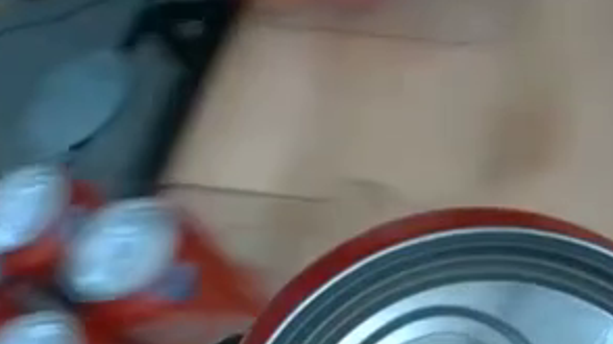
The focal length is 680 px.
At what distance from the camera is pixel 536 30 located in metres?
0.459

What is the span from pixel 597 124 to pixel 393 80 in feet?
0.489

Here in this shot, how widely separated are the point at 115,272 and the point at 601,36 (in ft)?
1.087

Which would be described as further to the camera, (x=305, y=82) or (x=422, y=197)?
(x=305, y=82)

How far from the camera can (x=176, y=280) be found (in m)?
0.307

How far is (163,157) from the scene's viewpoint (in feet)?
1.771

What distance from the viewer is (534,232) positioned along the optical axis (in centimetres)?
6.5

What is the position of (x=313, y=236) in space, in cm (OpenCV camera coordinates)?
(0.5, 4.2, 43.5)

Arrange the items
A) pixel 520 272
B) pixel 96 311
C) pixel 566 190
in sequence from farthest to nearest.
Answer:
pixel 566 190
pixel 96 311
pixel 520 272

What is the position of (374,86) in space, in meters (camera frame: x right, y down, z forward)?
(0.050, -0.060, 0.492)

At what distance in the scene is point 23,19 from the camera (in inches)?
106.43

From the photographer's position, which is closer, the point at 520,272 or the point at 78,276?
the point at 520,272

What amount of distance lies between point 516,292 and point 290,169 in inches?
16.31

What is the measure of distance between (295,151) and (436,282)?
42.2 cm

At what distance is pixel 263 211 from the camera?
46.5cm

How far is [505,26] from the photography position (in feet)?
1.554

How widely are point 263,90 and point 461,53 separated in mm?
155

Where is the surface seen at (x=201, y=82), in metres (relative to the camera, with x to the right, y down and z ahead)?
(-0.084, -0.071, 0.574)

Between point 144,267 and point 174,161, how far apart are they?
23.6 cm

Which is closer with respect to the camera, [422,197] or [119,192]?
[422,197]

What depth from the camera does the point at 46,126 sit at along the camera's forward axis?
2.259 m

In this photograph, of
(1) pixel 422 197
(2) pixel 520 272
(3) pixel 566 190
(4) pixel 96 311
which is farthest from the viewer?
(1) pixel 422 197

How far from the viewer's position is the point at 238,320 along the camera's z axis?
0.339 meters
